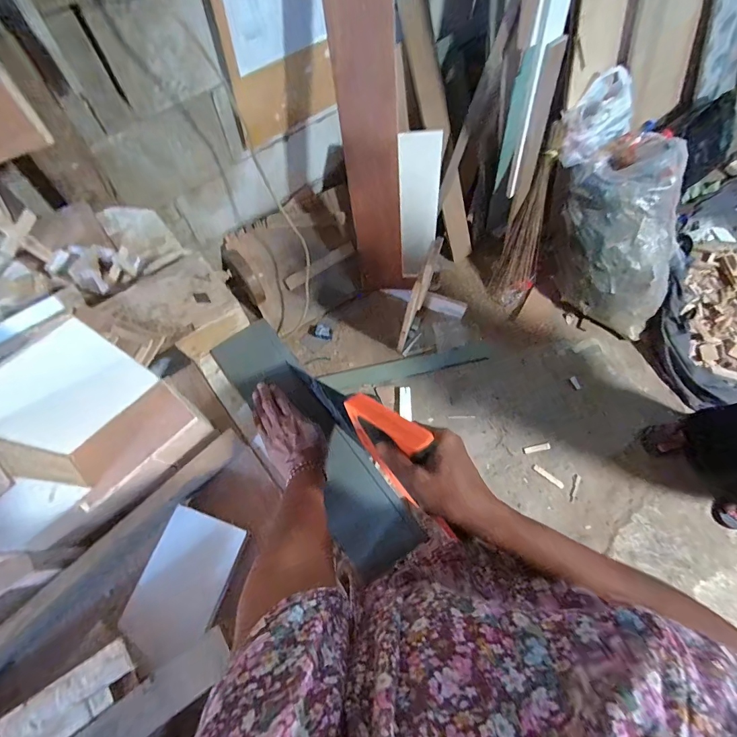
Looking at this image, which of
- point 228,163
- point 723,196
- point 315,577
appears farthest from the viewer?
point 723,196

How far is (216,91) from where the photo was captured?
935mm

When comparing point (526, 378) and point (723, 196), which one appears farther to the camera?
point (723, 196)

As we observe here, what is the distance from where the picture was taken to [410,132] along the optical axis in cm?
127.5

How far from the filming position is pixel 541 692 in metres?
0.197

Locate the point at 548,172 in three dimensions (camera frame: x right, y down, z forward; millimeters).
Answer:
(638, -695, 1355)

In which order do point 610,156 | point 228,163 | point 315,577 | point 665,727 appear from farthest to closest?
point 610,156, point 228,163, point 315,577, point 665,727

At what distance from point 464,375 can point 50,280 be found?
1187mm

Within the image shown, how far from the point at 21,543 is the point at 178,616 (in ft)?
0.558

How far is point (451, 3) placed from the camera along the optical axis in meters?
1.301

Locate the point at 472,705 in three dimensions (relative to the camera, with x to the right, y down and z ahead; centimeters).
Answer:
(4.9, 15.9, 18.1)

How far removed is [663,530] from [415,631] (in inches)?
53.60

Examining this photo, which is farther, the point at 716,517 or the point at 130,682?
the point at 716,517

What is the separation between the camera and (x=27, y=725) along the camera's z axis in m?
0.369

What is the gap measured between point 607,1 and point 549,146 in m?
0.444

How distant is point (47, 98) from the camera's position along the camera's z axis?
0.671 m

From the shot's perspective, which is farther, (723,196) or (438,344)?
(723,196)

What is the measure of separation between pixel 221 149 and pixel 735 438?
6.156ft

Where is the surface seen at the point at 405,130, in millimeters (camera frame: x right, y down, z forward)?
(128, -830, 1329)

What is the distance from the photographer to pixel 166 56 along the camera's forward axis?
0.812m

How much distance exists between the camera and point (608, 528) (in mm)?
1210

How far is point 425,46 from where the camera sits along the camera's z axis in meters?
1.164

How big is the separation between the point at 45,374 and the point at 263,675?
0.999 ft
